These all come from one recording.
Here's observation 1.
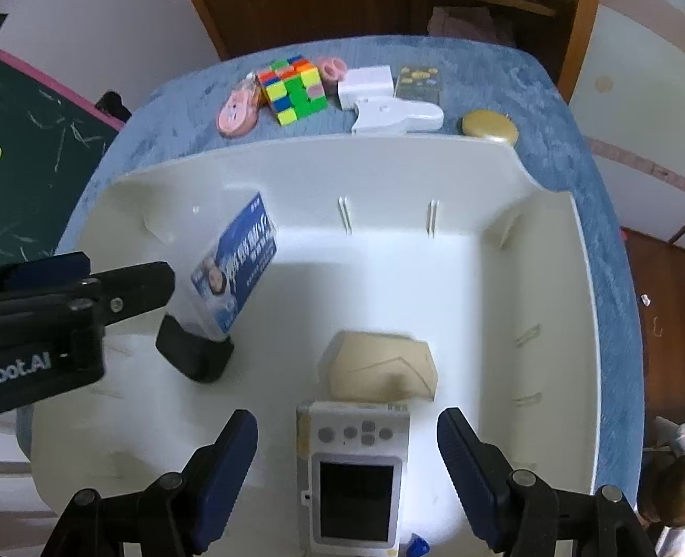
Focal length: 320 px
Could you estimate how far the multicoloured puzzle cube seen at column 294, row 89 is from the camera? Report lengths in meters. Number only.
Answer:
0.283
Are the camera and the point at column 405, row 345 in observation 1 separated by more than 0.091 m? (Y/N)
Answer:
Y
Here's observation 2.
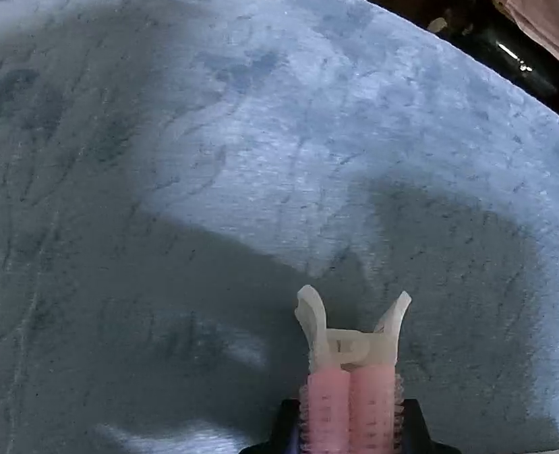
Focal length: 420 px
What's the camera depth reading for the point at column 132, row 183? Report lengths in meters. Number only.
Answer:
0.124
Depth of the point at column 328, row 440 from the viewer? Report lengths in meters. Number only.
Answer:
0.094
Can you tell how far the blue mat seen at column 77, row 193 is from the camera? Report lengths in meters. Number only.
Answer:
0.120
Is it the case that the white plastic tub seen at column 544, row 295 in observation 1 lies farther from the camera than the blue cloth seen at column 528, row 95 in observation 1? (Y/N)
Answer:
N
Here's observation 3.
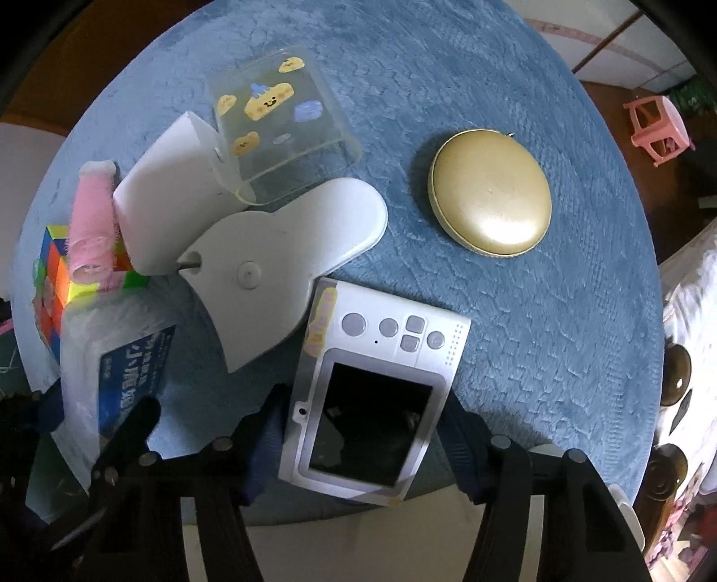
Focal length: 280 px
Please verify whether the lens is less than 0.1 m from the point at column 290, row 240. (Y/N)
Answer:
Y
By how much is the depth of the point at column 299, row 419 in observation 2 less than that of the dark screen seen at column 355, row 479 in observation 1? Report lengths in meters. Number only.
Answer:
0.033
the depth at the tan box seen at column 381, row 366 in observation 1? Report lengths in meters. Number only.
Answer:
0.167
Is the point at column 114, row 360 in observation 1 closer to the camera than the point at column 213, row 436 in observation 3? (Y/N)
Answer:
N
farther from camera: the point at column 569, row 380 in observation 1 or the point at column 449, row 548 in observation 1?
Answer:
point at column 449, row 548 in observation 1
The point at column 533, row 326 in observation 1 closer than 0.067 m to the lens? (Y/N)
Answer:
N
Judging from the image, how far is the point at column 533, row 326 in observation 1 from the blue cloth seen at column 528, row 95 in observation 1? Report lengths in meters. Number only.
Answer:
0.298
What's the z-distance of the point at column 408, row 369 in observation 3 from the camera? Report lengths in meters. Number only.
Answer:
0.088
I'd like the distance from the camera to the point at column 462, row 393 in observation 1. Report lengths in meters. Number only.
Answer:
0.175
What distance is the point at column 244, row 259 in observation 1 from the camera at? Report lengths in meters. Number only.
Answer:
0.194
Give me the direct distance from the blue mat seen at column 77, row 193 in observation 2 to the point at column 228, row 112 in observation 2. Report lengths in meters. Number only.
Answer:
0.056
